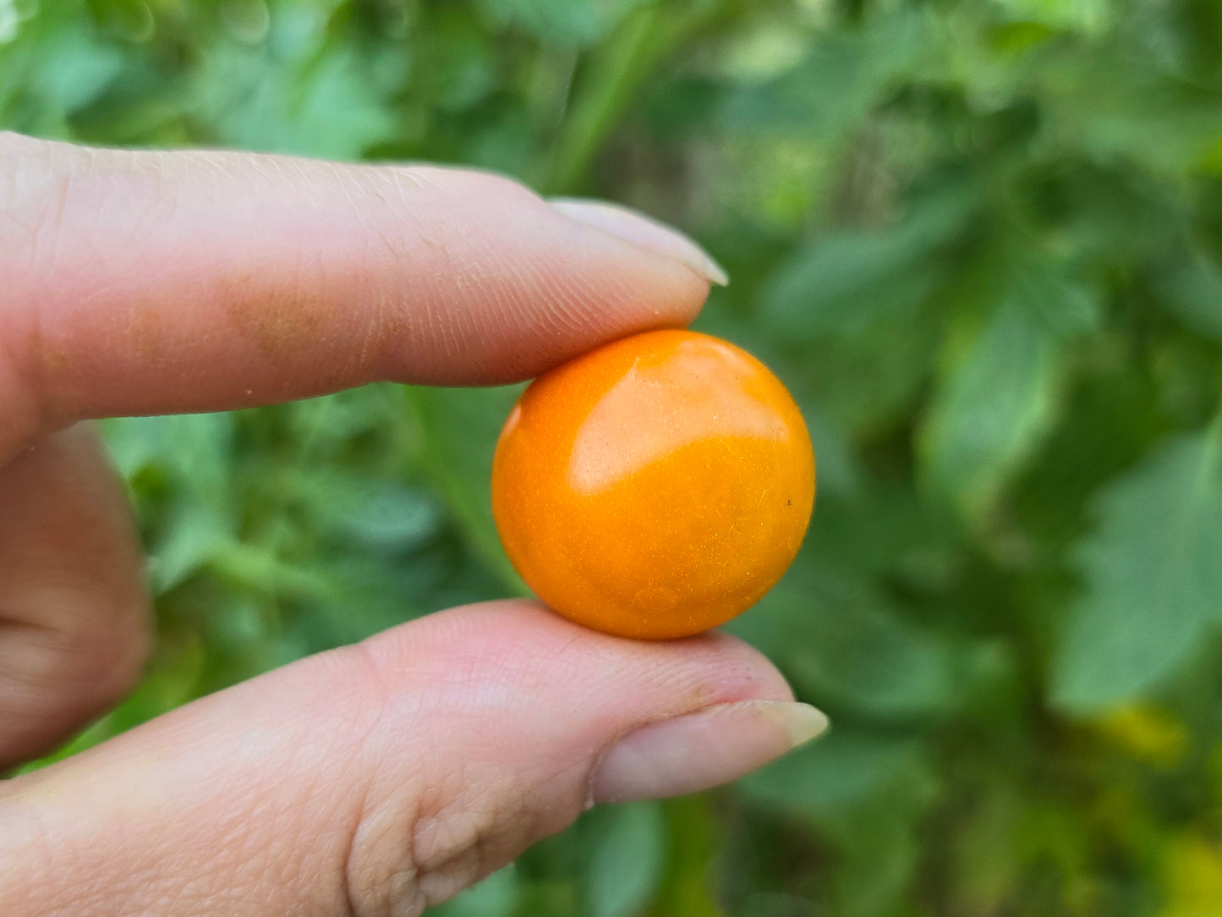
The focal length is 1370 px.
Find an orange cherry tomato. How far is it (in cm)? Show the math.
Position in the image: (654, 485)
Opposite edges: (500, 535), (808, 434)
Span in pixels = sqrt((808 - 500)**2 + (535 - 434)**2) = 324 px
Physical span ~ 2.0 cm
Distance from the camera = focal length * physical span / span in pixels = 1370 * 2.0 / 324 = 8.5 cm
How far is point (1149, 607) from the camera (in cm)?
10.7
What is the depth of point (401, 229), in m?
0.088
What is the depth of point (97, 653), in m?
0.096
